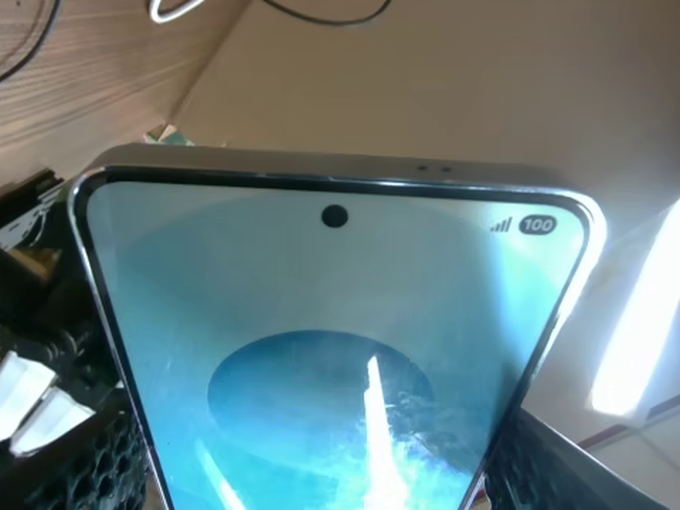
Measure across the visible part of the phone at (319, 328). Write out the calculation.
Actual size ≈ 7.0 cm
Edges: (106, 328), (557, 328)
Size in the image = 557 − 106 = 451 px
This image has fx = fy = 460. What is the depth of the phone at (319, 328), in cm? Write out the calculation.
Depth = focal length × actual size ÷ size in the image = 460 × 7.0 ÷ 451 = 7.1 cm
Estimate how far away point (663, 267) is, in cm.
202.8
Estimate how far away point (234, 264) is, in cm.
6.5
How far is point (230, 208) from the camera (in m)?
0.061
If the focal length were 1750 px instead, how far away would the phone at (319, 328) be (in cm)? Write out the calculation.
Depth = focal length × actual size ÷ size in the image = 1750 × 7.0 ÷ 451 = 27.2 cm
